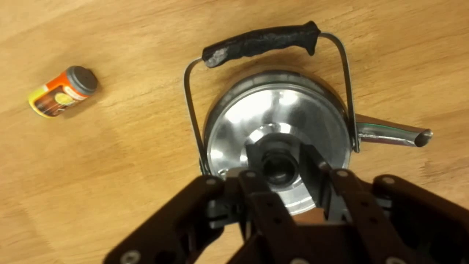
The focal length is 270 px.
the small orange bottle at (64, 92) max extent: 6 cm
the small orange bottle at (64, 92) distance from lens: 23 cm
